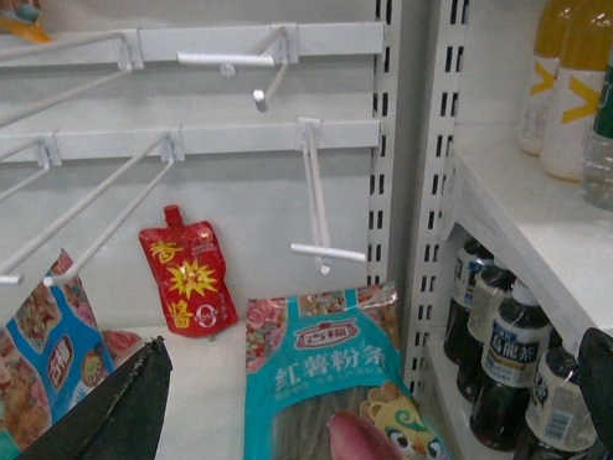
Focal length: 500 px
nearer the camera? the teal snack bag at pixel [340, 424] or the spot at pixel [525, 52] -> That would be the teal snack bag at pixel [340, 424].
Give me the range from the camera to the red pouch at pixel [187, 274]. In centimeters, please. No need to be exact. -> 62 centimeters or so.
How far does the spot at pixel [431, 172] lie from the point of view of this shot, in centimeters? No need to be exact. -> That's 60 centimeters.
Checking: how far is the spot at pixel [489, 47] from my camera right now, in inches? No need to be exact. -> 21 inches from the camera.
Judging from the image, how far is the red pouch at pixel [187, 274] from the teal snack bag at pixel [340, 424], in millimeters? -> Best guess: 276 millimeters.
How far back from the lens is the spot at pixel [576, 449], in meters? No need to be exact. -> Close to 0.42 meters.
